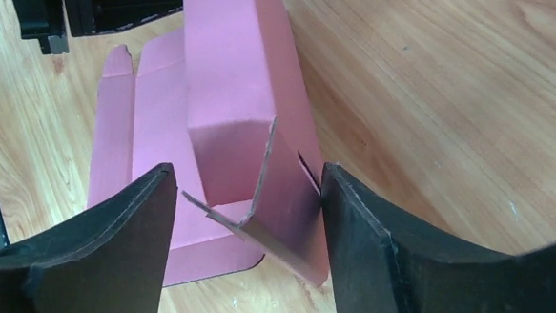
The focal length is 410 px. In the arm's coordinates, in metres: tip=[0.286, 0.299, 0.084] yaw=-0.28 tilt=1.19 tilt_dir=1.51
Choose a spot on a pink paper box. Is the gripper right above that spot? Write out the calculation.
Pink paper box: at (210, 111)
Going straight down, the gripper lands at: (303, 193)
Gap right in the image ≈ 0.011 m, ignoring height (the point only appears left of the landing spot because of the viewpoint)
Gap up in the image ≈ 0.016 m
Image right, in the arm's axes = (cos(yaw), sin(yaw)) = (cos(-0.28), sin(-0.28)) = (0.961, -0.276)
Image up, in the arm's axes = (-sin(yaw), cos(yaw)) = (0.276, 0.961)
Move = gap right · image right + gap up · image up = 0.011 · (0.961, -0.276) + 0.016 · (0.276, 0.961) = (0.015, 0.012) m
Goal = tip + move = (0.286, 0.299) + (0.015, 0.012) = (0.301, 0.311) m
Length of the move = √(0.015² + 0.012²) = 0.019 m
Lined up (within 0.02 m)? 0.019 < 0.02, so yes
